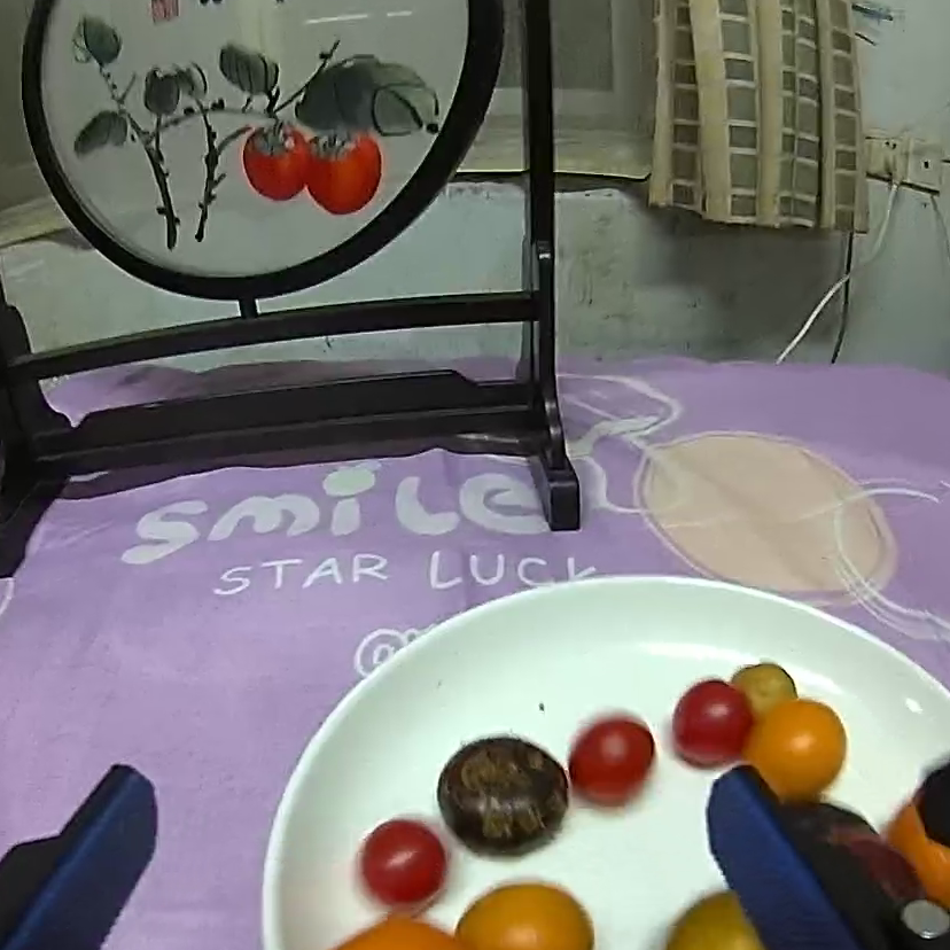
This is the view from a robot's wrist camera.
<question>To centre the round painted screen in a zoomed-in view, which direction should the image itself be dragged, right or left?</question>
<answer>Right.</answer>
<question>In a left-right flipped copy of this picture, which side would the dark brown fruit near (x=501, y=795) be on relative to the round painted screen, left or right?</question>
<answer>Left.</answer>
<question>Suppose the photo is turned upside down. Does the round painted screen end up nearer the bottom than the dark brown fruit near (x=501, y=795)?</question>
<answer>Yes.</answer>
<question>If you crop this photo from the bottom edge upward, is the round painted screen the last of the two to be cut away, compared with the dark brown fruit near (x=501, y=795)?</question>
<answer>Yes.</answer>
